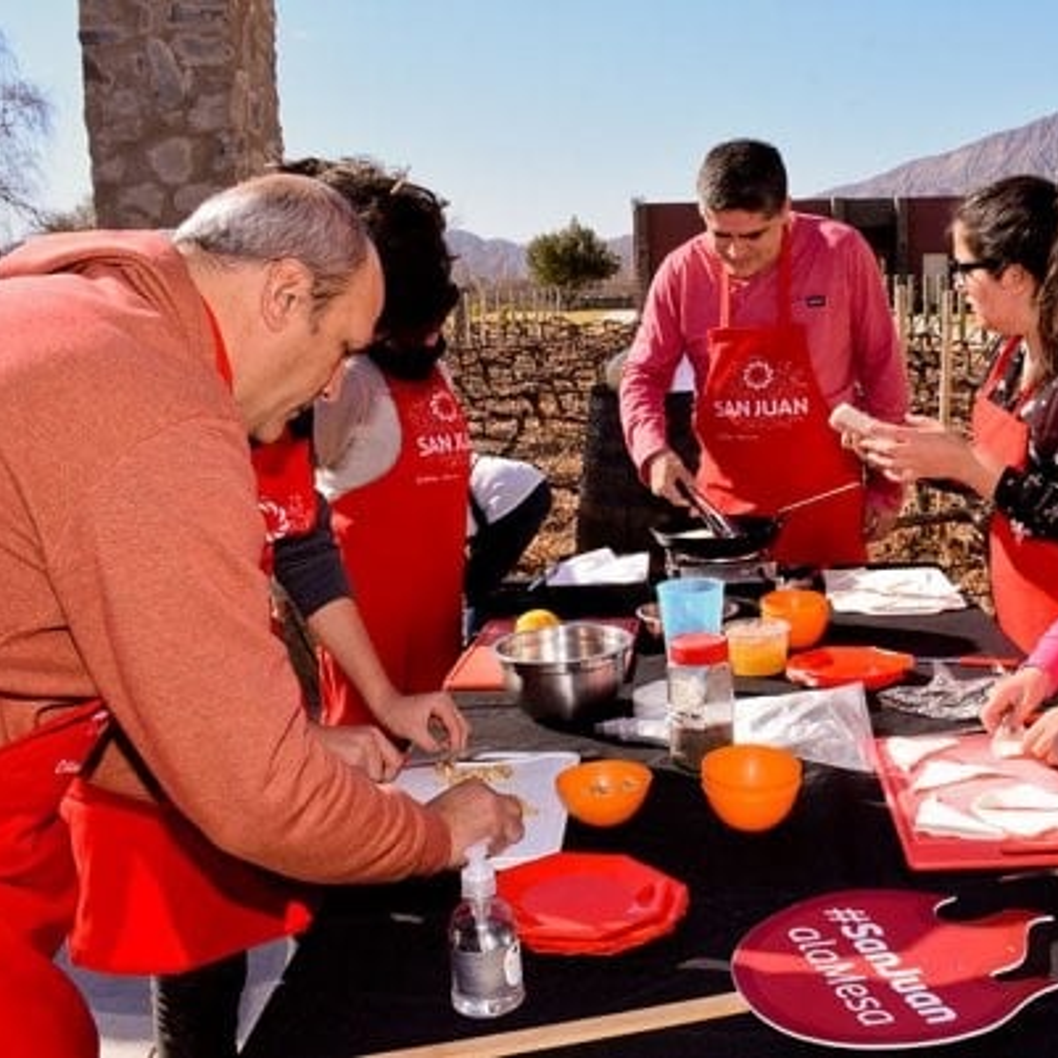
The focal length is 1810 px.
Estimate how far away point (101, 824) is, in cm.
223.7
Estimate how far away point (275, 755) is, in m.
1.841
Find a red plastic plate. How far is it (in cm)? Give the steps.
Position in the image: (592, 901)
Edges: (499, 893), (684, 903)
Apparent span = sqrt((684 - 499)^2 + (903 - 893)^2) = 185 px
Actual span ≈ 21.0 cm
Depth = focal length * actual span / apparent span = 1810 * 21.0 / 185 = 205.5 cm
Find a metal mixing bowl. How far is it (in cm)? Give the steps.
Position in the image: (565, 671)
Edges: (505, 674), (626, 666)
Apparent span = sqrt((626 - 505)^2 + (674 - 666)^2) = 121 px
Actual span ≈ 18.6 cm
Depth = focal length * actual span / apparent span = 1810 * 18.6 / 121 = 278.2 cm
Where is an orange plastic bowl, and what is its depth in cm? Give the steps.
Position in the image: (750, 784)
Edges: (703, 782), (800, 784)
Apparent span = sqrt((800 - 703)^2 + (784 - 782)^2) = 97 px
Actual span ≈ 12.2 cm
Depth = focal length * actual span / apparent span = 1810 * 12.2 / 97 = 227.6 cm
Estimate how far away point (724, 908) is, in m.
2.085
